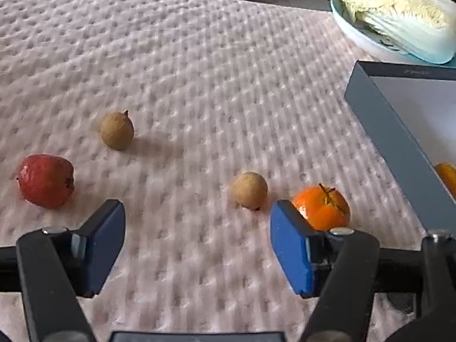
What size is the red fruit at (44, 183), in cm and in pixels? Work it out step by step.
Real size: about 3.1 cm
Edge pixels: (40, 206), (50, 155)
Size in pixels = sqrt((50 - 40)^2 + (206 - 155)^2) = 52 px
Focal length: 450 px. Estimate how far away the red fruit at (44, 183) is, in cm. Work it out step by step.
Distance from the camera = focal length * real size / size in pixels = 450 * 3.1 / 52 = 26.8 cm
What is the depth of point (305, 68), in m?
0.458
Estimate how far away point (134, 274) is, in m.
0.238
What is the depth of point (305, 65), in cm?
46.1
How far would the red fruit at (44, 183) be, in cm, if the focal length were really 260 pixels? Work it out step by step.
Distance from the camera = focal length * real size / size in pixels = 260 * 3.1 / 52 = 15.5 cm
